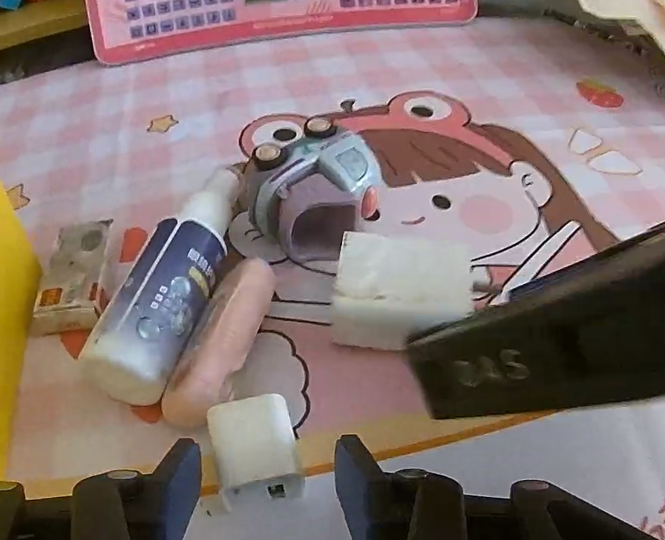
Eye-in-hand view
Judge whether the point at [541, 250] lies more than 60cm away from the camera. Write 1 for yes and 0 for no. 0
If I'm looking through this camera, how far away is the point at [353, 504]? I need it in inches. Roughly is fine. Around 4in
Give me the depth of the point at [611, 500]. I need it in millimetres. Around 165mm
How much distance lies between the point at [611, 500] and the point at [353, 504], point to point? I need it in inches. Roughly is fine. Around 5in
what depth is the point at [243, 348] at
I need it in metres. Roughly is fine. Around 0.19m
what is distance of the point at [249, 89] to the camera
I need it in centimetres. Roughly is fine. Around 35cm
